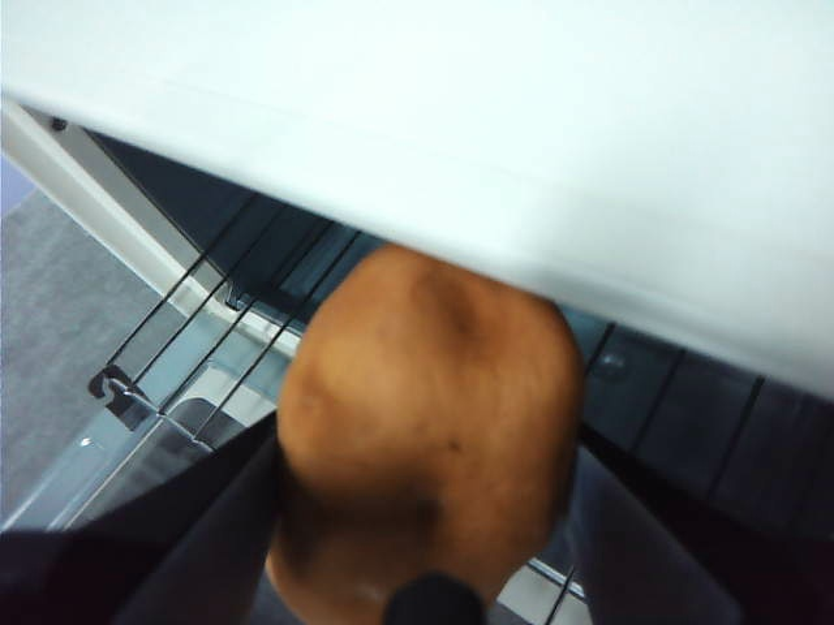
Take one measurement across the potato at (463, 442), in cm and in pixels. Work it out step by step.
Real size ≈ 5.4 cm
Endpoints: (278, 428), (573, 451)
Apparent size = √((573 − 278)² + (451 − 428)²) = 296 px
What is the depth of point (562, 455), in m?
0.106
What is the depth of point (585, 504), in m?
0.113
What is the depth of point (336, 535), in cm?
10.3
